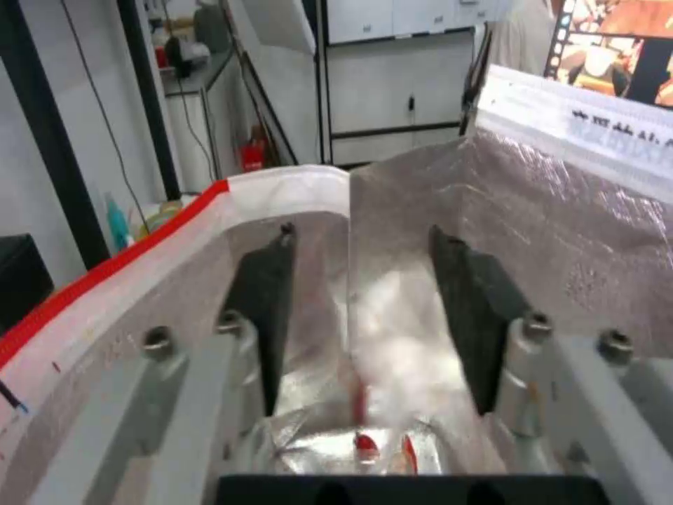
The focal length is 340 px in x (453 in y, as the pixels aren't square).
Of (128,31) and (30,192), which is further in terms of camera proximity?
(128,31)

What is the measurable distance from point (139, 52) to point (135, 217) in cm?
40.8

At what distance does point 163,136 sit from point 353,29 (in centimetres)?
160.7

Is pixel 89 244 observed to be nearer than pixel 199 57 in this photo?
Yes

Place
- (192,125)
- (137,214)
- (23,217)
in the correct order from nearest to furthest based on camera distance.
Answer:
(23,217), (137,214), (192,125)

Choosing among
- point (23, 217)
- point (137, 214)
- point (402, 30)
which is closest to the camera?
point (23, 217)

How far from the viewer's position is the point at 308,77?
2.591 meters

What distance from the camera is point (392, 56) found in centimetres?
263.5

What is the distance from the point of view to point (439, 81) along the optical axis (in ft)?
9.005

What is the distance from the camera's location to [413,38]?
245.5cm

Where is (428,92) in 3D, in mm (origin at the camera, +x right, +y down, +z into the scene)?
(755, -972, 2776)

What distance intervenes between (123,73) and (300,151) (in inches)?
69.27

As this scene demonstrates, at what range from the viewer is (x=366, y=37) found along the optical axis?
2411mm

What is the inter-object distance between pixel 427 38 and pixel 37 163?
8.342ft

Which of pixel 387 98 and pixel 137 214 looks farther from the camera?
pixel 387 98

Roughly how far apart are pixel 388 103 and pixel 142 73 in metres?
2.021

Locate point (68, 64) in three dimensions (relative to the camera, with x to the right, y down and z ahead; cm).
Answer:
(-68.1, -35.7, 86.5)

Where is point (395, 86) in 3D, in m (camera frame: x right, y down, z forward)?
(0.473, -0.995, 2.735)

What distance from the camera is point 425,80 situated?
2.735m

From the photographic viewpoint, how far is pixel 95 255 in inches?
32.15

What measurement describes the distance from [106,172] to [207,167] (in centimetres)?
78.0

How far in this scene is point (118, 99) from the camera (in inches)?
43.14

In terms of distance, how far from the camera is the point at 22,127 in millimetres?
721
